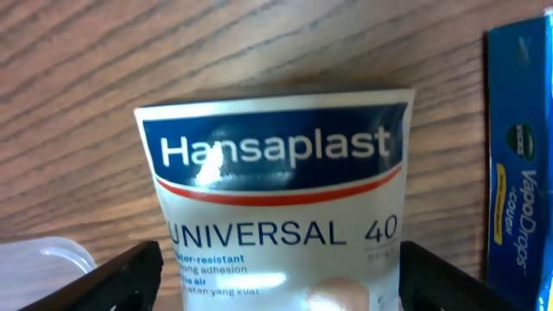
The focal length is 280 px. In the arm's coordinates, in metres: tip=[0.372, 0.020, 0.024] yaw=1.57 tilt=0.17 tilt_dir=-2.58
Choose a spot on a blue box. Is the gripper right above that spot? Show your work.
Blue box: pixel (519, 41)
Where the gripper would land: (273, 257)
Offset right in the picture ≈ 0.071 m
Offset up in the picture ≈ 0.069 m
Picture right, in the arm's axes = (cos(yaw), sin(yaw)) = (cos(1.57), sin(1.57)) = (0.001, 1.000)
Picture up, in the arm's axes = (-sin(yaw), cos(yaw)) = (-1.000, 0.001)
Move = offset right × picture right + offset up × picture up = 0.071 × (0.001, 1.000) + 0.069 × (-1.000, 0.001) = (-0.069, 0.071) m
Target = tip + move = (0.372, 0.020) + (-0.069, 0.071) = (0.303, 0.091) m
Distance to move = √((-0.069)² + 0.071²) = 0.099 m
Lined up (within 0.02 m)? 0.099 ≥ 0.02, so no
